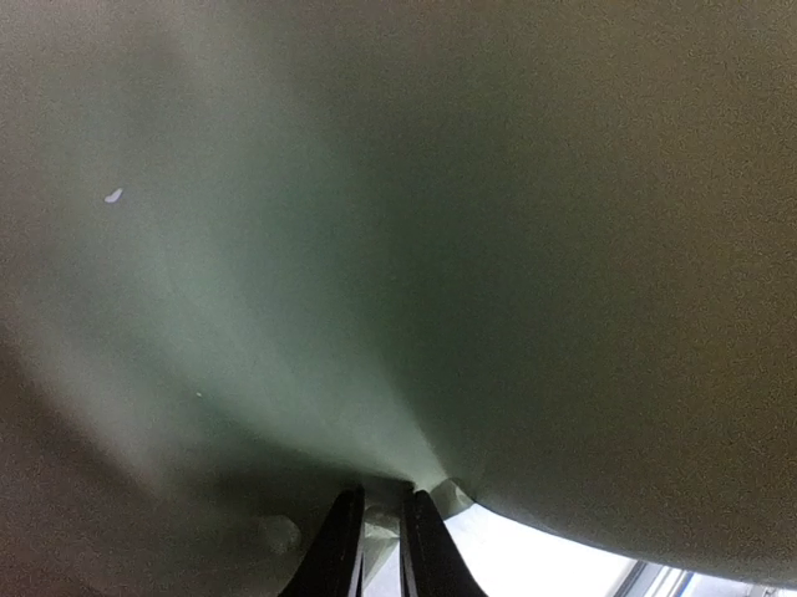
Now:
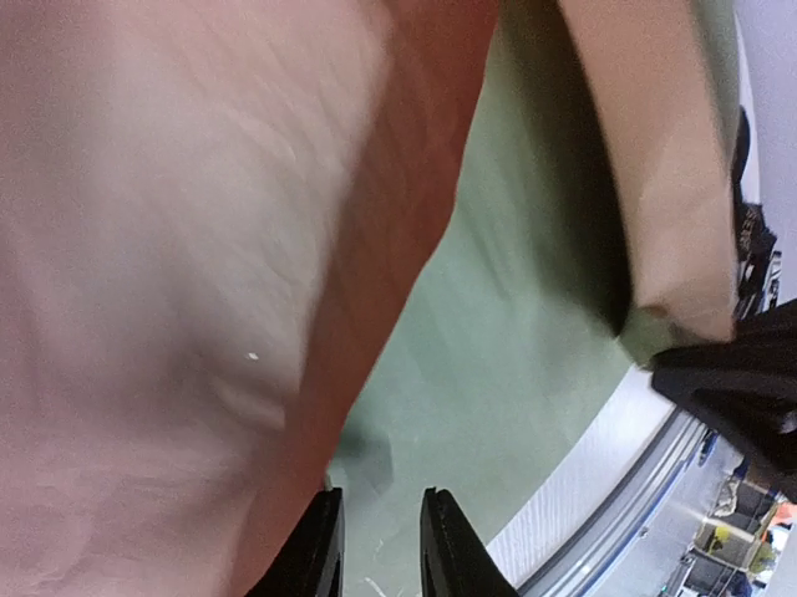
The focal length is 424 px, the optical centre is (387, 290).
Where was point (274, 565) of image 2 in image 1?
on the gripper
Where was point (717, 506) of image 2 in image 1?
out of view
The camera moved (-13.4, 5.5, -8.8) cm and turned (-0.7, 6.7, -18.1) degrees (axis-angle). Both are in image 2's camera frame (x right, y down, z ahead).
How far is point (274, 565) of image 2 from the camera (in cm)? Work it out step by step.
Match in image 1: it moves with the camera, so can't triangulate
Depth by eye ≈ 6.1 cm
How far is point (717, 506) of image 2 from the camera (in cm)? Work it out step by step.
Match in image 1: out of view, so can't triangulate
Depth by eye ≈ 59.3 cm
